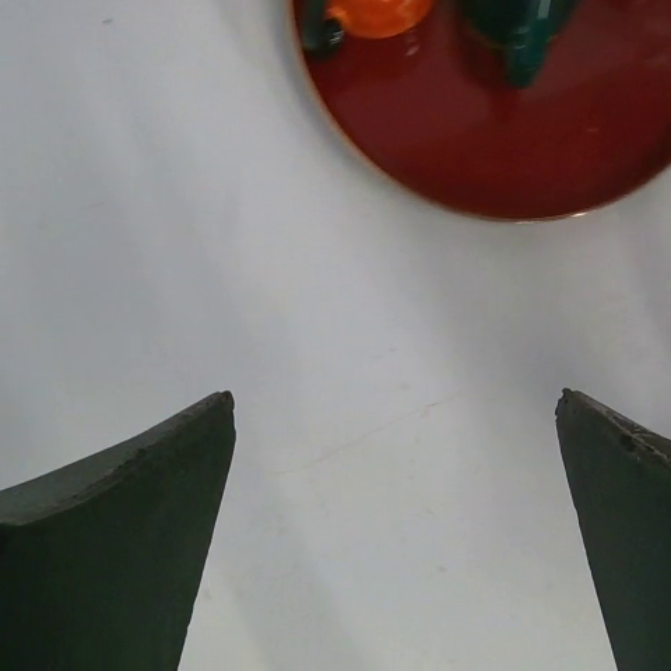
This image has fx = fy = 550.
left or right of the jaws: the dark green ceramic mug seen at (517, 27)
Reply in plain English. Right, that's it.
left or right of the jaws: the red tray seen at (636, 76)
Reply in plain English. Right, that's it.
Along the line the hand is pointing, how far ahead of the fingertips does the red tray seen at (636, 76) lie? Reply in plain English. The red tray seen at (636, 76) is 289 mm ahead.
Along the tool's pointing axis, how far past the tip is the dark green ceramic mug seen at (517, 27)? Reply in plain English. About 280 mm.
